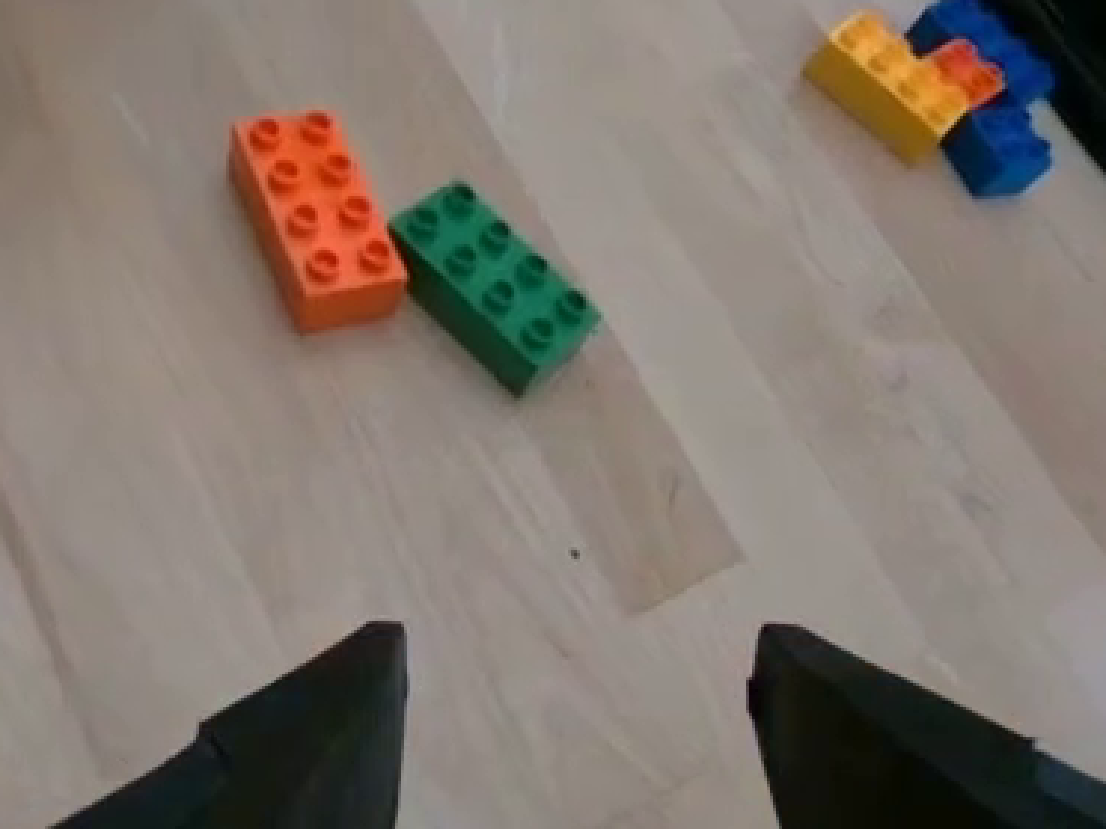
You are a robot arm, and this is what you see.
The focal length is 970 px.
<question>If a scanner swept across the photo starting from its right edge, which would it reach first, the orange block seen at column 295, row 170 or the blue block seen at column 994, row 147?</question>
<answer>The blue block</answer>
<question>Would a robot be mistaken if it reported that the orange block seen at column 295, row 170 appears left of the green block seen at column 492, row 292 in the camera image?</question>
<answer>No</answer>
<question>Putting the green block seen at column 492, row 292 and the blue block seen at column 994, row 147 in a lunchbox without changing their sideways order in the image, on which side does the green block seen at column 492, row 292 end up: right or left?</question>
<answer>Left</answer>
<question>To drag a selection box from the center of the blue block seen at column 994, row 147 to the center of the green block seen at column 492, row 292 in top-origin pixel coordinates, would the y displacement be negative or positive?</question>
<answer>Positive</answer>
